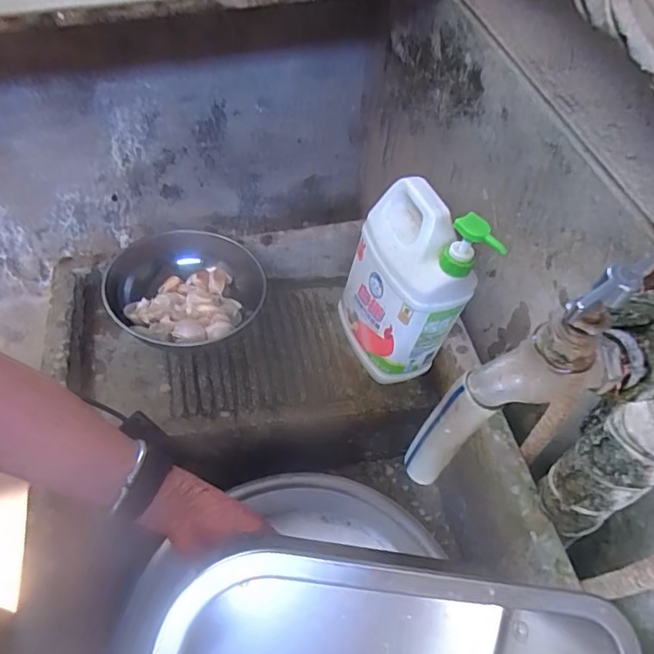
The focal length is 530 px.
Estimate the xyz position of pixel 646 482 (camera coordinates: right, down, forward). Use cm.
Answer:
(24.6, 11.9, 40.8)

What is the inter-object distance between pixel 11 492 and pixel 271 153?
101.6cm

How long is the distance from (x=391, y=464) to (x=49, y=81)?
2.762 ft

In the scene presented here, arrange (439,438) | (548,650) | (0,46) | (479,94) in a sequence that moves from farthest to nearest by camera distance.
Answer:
1. (0,46)
2. (479,94)
3. (548,650)
4. (439,438)

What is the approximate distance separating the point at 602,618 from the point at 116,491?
0.36 meters

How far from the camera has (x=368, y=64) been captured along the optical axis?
100.2cm

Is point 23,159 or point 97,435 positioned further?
point 23,159

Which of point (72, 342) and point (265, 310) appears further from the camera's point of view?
point (265, 310)

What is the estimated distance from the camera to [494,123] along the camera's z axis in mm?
621

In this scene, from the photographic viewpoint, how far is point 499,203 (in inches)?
24.69

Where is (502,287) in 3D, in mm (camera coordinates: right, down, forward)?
(221, -49, 671)

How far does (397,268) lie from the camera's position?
0.57m

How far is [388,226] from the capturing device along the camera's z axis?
1.990 ft

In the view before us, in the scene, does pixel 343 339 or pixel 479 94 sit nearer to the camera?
pixel 479 94

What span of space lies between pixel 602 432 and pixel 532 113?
1.049 feet

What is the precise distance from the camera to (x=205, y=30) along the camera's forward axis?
0.90 metres

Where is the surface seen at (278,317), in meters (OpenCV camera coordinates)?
(-0.066, -0.013, 0.740)

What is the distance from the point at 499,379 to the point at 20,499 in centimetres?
142.5

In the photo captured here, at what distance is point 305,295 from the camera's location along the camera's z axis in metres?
0.78

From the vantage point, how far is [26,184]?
104.8cm

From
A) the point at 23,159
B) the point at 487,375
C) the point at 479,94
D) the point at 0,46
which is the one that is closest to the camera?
the point at 487,375

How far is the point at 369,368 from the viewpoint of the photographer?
2.235 ft

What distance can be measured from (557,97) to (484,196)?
0.16 m
